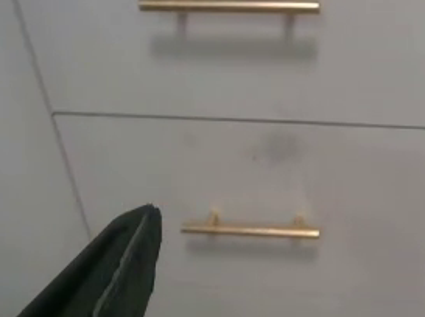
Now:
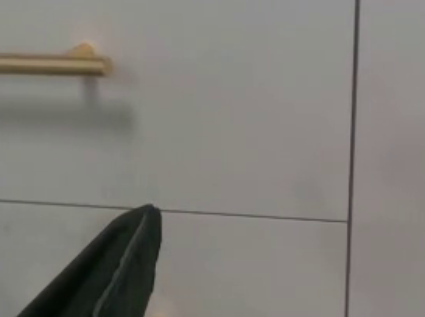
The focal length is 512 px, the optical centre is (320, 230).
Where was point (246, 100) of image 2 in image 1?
[399, 33]
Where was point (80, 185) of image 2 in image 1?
[263, 103]
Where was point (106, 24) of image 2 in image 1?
out of view
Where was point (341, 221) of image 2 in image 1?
out of view
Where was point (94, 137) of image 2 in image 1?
[282, 64]
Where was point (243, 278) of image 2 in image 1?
[370, 179]
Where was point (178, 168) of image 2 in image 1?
[339, 88]
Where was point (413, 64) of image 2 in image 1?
out of view
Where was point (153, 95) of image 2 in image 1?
[333, 31]
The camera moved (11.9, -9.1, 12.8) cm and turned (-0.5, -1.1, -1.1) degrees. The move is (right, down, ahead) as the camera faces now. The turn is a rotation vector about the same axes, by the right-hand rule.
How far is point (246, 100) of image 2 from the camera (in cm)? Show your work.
Match in image 1: (399, 33)
Lens distortion: small
Without the rotation = (399, 33) rotated by (0.5, 1.1, 1.1) degrees = (413, 29)
Parallax in x = 413 - 246 = 167 px
Pixels from centre = 413 - 320 = 93 px
Depth = (focal length × move right - pixels from centre × move ahead) / parallax = (512 × 11.9 - 93 × 12.8) / 167 = (6092.8 - 1190.4) / 167 = 4902.4 / 167 = 29.4 cm
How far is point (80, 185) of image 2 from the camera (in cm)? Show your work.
Match in image 1: (263, 103)
Lens distortion: small
Without the rotation = (263, 103) rotated by (0.5, 1.1, 1.1) degrees = (275, 98)
Parallax in x = 275 - 80 = 195 px
Pixels from centre = 275 - 320 = -45 px
Depth = (focal length × move right - pixels from centre × move ahead) / parallax = (512 × 11.9 - (-45) × 12.8) / 195 = (6092.8 - (-576)) / 195 = 6668.8 / 195 = 34.2 cm
